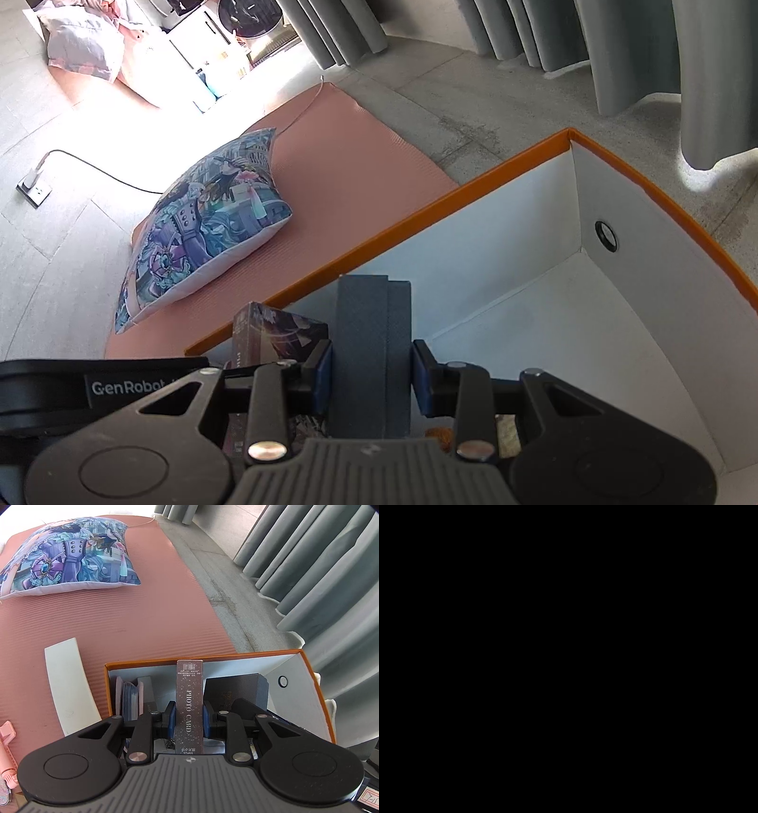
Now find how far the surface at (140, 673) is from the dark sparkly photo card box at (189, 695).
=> It's about 0.060 metres.
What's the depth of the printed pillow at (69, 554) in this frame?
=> Roughly 0.223 metres from the viewpoint.
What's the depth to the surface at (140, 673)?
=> Roughly 0.173 metres.
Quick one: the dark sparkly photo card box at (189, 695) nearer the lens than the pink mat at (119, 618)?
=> yes
